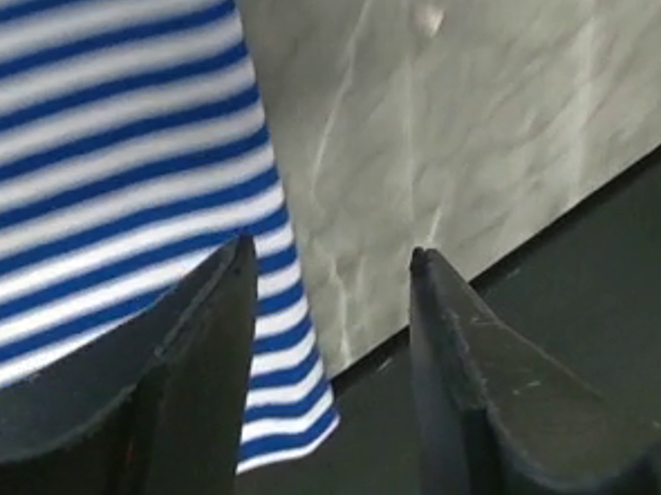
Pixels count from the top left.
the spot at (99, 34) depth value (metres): 0.16
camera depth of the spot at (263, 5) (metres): 0.17
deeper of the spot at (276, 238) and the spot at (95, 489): spot at (276, 238)
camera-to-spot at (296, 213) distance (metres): 0.20
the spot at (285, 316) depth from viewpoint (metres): 0.21
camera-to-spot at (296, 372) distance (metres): 0.22
